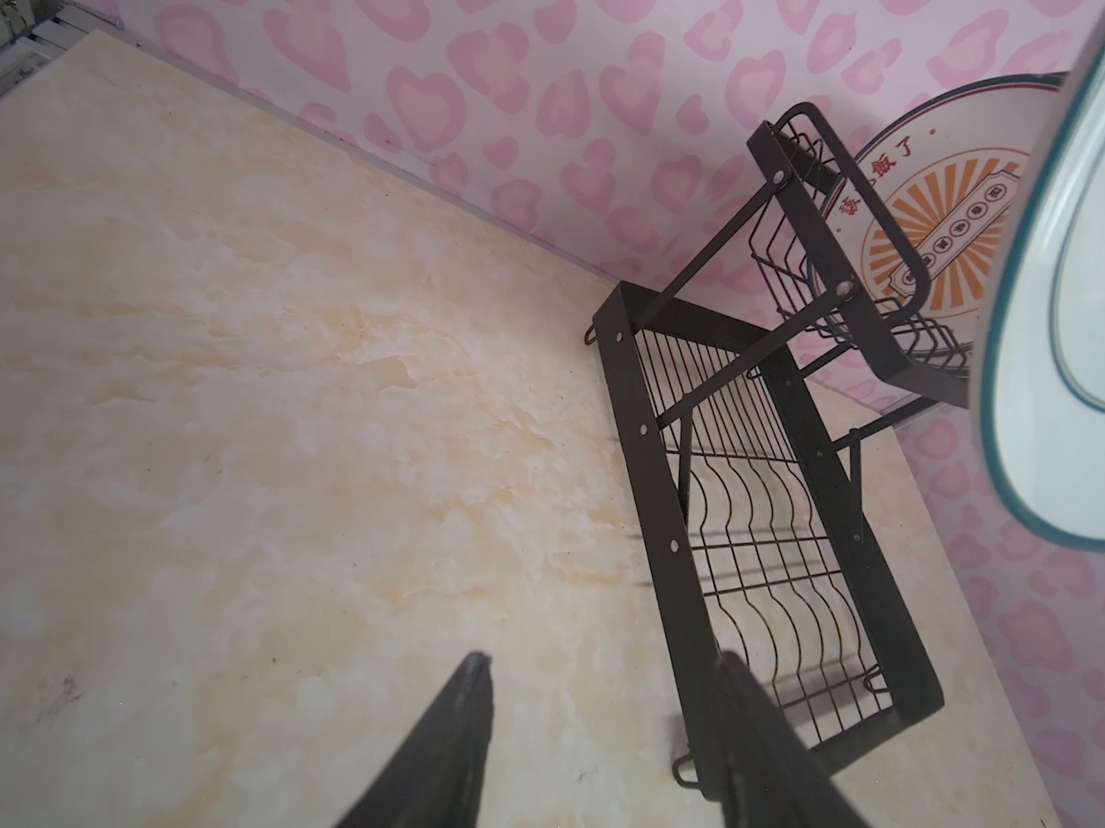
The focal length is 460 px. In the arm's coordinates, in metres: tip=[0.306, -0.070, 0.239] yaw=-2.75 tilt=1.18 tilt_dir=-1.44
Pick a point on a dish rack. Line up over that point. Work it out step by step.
Dish rack: at (672, 516)
Going straight down, the gripper lands at: (365, 749)
Offset right in the image ≈ 0.171 m
Offset up in the image ≈ 0.140 m
Image right, in the arm's axes = (cos(yaw), sin(yaw)) = (cos(-2.75), sin(-2.75)) = (-0.924, -0.382)
Image up, in the arm's axes = (-sin(yaw), cos(yaw)) = (0.382, -0.924)
Move = offset right × image right + offset up × image up = 0.171 × (-0.924, -0.382) + 0.140 × (0.382, -0.924) = (-0.105, -0.195) m
New position = tip + move = (0.306, -0.070) + (-0.105, -0.195) = (0.201, -0.265) m
Length of the move = √((-0.105)² + (-0.195)²) = 0.221 m
Already lined up (within 0.02 m)? 0.221 ≥ 0.02, so no
